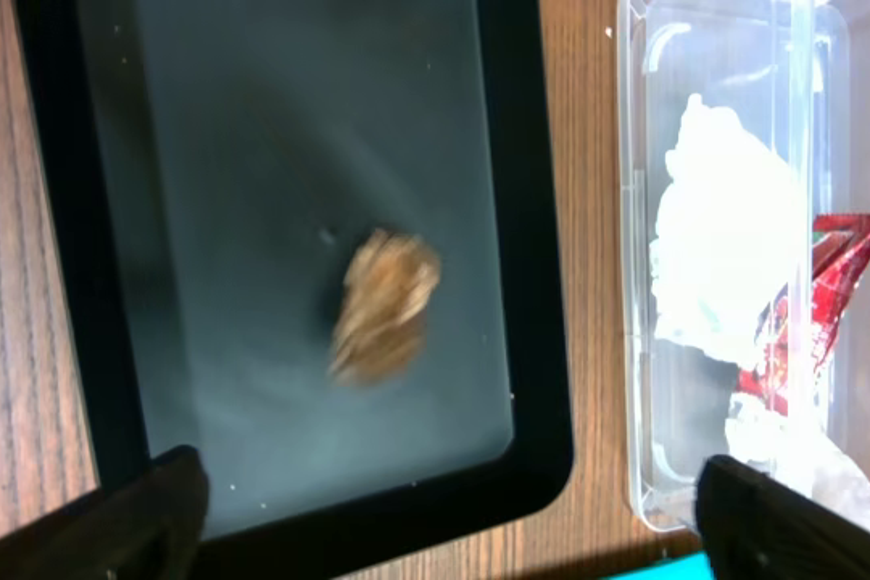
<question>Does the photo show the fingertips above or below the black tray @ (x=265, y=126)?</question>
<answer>below</answer>
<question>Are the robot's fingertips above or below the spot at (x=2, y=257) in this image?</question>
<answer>below</answer>
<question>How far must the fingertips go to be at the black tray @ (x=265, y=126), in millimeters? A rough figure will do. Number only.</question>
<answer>181</answer>
